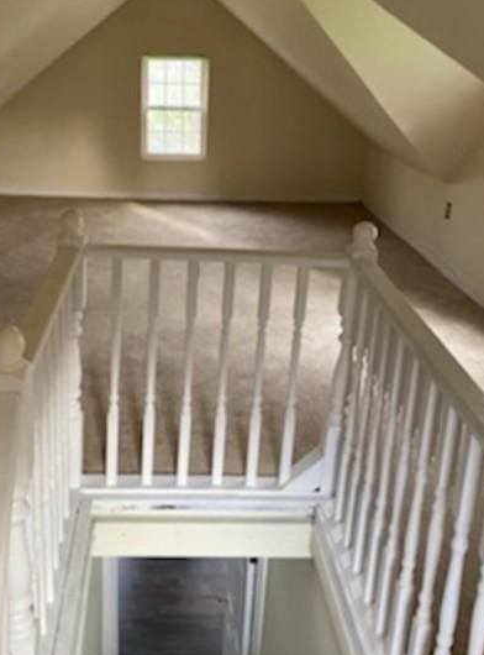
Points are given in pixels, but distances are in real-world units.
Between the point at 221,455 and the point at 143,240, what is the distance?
3701mm

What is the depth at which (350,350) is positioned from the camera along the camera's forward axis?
2.56 m

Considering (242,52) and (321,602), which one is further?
(242,52)

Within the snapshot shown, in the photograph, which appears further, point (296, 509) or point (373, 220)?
point (373, 220)

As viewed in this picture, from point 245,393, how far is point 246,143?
4817mm

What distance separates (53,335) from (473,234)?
383 centimetres

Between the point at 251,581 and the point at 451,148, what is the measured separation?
323 centimetres

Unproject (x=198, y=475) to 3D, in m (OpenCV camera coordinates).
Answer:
(-0.16, 0.53, 2.75)

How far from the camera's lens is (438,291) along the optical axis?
526cm

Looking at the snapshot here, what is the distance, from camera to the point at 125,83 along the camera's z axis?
7.35m

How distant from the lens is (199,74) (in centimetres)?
750

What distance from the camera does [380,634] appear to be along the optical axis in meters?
2.09

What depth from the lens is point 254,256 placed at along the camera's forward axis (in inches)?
97.3

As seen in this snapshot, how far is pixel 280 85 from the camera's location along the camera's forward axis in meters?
7.53

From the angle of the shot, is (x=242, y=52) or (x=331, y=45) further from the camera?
(x=242, y=52)

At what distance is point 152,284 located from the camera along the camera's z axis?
2.48 metres

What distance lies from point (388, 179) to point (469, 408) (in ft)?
18.6

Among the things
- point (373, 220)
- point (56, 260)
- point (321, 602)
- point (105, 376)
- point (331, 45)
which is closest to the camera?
point (56, 260)

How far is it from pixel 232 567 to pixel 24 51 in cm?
328

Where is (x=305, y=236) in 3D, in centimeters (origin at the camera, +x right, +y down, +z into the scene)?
(54, -78, 653)

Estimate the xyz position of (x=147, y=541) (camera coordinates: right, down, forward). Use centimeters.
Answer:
(-33, 75, 269)

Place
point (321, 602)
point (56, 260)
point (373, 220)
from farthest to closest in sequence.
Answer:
1. point (373, 220)
2. point (321, 602)
3. point (56, 260)

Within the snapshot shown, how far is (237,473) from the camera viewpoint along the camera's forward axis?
2.76m
